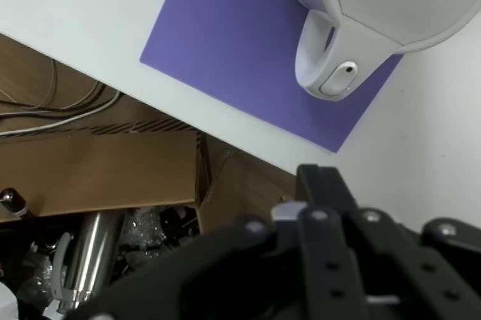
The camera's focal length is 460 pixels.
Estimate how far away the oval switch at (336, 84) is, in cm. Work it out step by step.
True size ≈ 3.2 cm
Edges: (327, 95), (355, 64)
Size in pixels = sqrt((355 - 327)^2 + (95 - 64)^2) = 42 px
Depth = focal length * true size / size in pixels = 460 * 3.2 / 42 = 35.0 cm
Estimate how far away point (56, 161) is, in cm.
101.3
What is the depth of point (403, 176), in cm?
58.3
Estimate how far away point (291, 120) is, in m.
0.542
